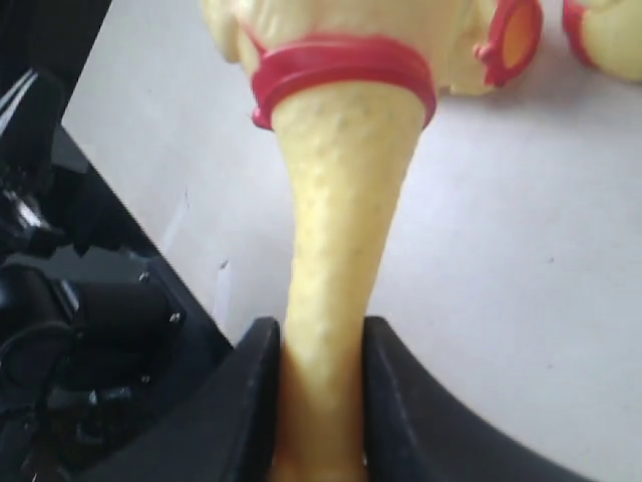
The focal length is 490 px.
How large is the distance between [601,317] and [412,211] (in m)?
0.14

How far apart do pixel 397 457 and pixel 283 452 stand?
0.081 feet

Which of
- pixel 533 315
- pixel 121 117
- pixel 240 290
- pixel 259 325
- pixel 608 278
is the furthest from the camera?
pixel 121 117

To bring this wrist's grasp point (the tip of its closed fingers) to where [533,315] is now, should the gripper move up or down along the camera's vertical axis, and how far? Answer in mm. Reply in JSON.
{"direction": "down", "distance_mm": 27}

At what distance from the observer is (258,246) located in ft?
1.53

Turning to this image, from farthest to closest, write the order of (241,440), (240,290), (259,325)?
1. (240,290)
2. (259,325)
3. (241,440)

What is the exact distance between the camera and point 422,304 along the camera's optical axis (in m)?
0.35

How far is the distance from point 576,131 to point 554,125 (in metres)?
0.01

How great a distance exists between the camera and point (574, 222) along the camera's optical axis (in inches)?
11.77

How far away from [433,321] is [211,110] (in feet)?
1.13

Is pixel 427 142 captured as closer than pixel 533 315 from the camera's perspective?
No

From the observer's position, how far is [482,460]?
63 mm

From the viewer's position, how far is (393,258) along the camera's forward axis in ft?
1.22

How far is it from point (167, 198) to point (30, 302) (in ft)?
0.57

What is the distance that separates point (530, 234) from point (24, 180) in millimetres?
355

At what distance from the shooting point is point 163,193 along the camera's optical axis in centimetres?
58.3

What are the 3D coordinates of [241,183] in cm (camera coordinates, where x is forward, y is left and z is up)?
(49.7, 7.9, 3.7)

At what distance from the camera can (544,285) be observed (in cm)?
30.3

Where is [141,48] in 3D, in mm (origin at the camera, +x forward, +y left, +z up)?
(674, 240, 231)

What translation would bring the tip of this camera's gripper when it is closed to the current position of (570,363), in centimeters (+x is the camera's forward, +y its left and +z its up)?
(16.7, -14.5, -5.1)

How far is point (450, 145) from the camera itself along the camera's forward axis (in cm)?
35.9

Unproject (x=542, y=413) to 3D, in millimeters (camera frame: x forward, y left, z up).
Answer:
(291, -130, -113)

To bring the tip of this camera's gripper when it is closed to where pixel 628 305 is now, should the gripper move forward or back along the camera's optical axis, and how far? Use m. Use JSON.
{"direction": "forward", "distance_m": 0.154}

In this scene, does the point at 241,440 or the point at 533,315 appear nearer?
the point at 241,440

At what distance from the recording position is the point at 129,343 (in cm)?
58.4

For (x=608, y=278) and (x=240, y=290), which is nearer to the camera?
(x=608, y=278)

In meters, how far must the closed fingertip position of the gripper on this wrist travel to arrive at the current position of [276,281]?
0.33
